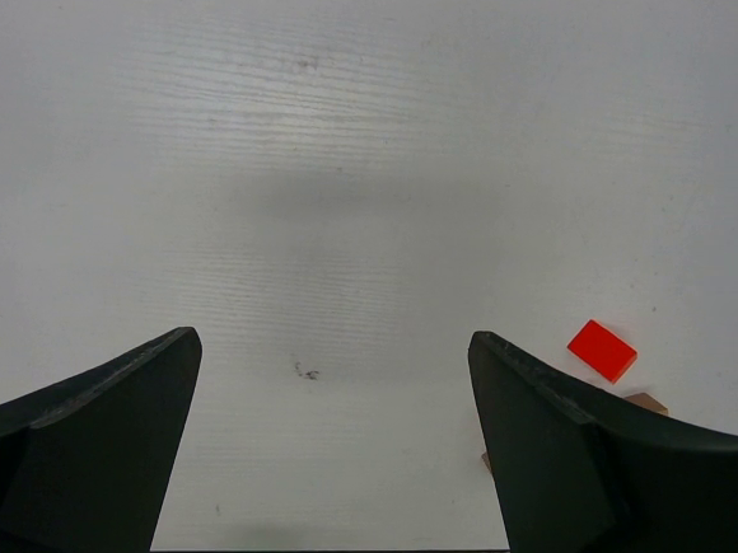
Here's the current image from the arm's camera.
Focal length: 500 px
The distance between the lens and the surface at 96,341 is 29.5 cm.
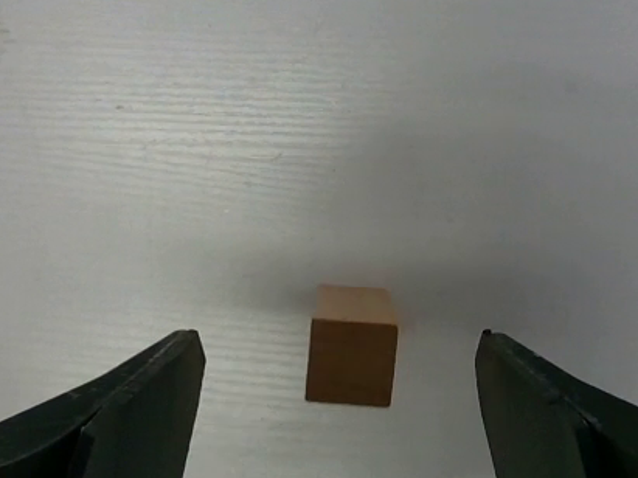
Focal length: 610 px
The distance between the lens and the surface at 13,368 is 22.3 cm.
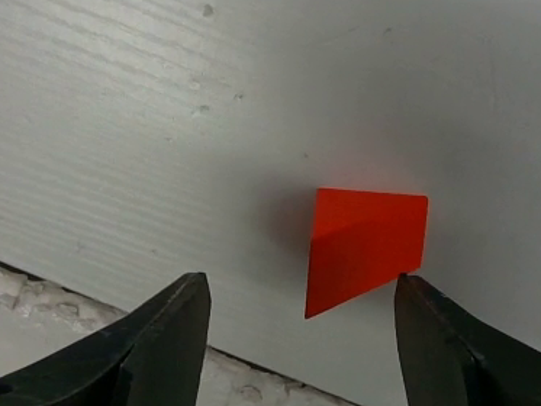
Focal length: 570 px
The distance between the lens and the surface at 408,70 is 15.5 cm.
